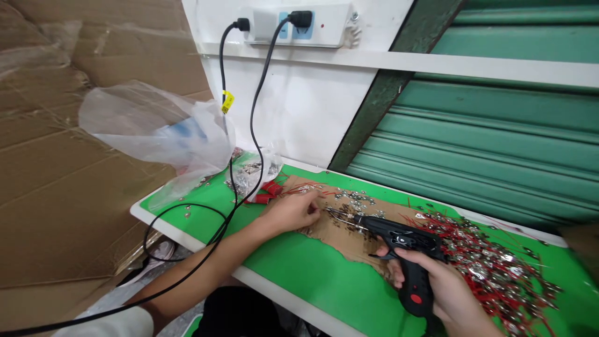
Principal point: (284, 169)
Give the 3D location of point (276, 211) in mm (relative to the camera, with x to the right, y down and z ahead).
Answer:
(-16, 110, 286)

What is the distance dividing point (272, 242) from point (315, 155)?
341 millimetres

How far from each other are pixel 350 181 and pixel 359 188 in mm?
38

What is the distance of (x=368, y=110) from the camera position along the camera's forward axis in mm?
303

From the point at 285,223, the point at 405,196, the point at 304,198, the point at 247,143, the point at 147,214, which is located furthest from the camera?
the point at 247,143

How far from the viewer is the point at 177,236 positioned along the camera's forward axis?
0.324 m

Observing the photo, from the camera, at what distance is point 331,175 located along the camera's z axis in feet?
1.485

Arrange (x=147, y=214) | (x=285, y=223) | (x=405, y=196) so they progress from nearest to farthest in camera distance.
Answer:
(x=285, y=223) < (x=147, y=214) < (x=405, y=196)

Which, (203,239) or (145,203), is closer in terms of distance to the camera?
(203,239)

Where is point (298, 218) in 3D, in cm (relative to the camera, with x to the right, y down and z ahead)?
(2.6, 12.4, 28.1)

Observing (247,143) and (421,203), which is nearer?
(421,203)

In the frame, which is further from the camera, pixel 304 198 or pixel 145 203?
pixel 145 203

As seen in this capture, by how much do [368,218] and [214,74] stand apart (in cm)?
58.0

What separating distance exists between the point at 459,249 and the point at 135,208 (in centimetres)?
73.4

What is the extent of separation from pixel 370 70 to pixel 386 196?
38.1 cm

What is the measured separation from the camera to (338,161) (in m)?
0.461

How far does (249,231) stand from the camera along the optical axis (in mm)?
264

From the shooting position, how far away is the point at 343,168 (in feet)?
1.576

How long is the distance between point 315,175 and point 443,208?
0.347m

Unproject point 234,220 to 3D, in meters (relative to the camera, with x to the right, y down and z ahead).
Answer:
(-0.123, 0.168, 0.360)

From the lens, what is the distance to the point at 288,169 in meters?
0.470

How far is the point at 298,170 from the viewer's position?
0.466m

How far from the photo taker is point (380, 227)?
0.269 m
